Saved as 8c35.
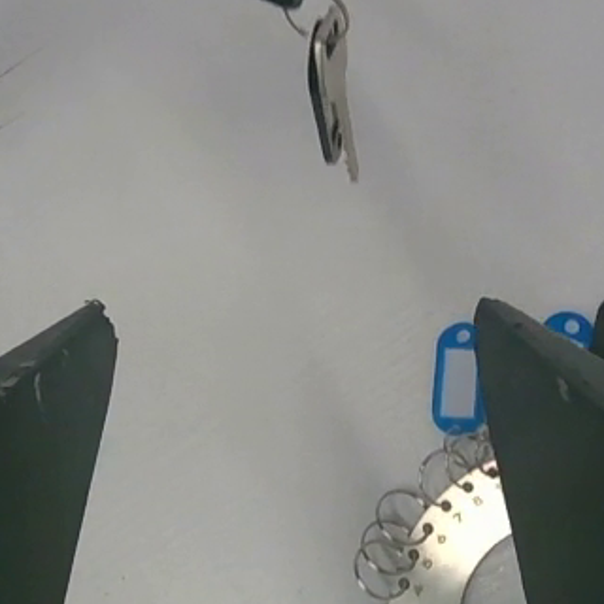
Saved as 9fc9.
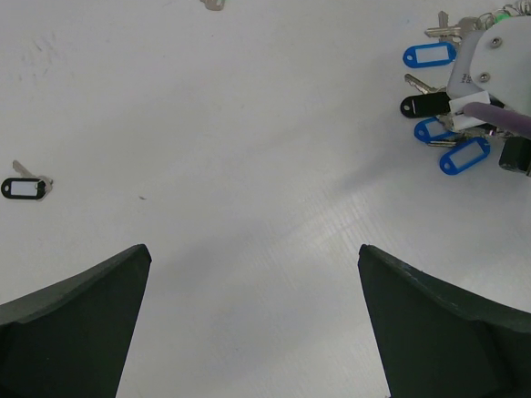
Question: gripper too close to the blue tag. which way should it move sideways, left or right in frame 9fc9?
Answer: left

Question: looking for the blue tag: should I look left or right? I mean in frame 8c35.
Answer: right

